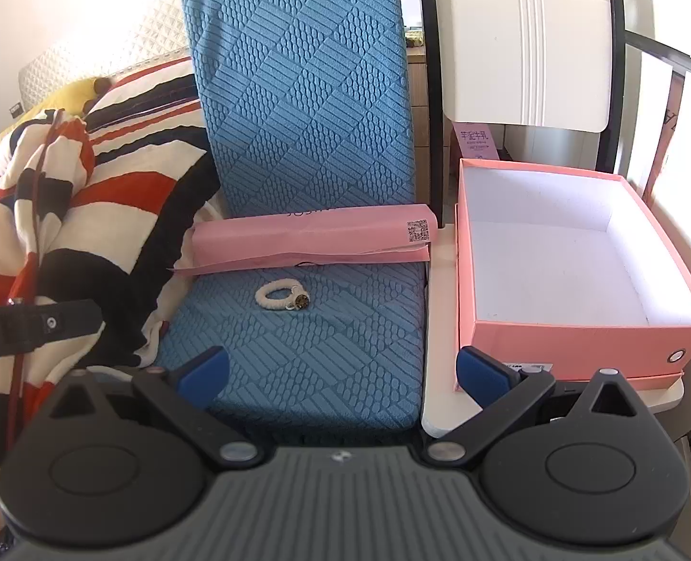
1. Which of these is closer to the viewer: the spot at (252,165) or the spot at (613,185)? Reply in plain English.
The spot at (613,185) is the nearer one.
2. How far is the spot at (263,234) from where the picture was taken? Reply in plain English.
Depth: 534mm.
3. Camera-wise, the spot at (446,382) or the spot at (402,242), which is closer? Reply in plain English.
That's the spot at (446,382).
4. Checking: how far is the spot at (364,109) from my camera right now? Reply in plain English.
I'd estimate 509mm.
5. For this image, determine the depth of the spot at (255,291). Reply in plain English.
I'd estimate 528mm.
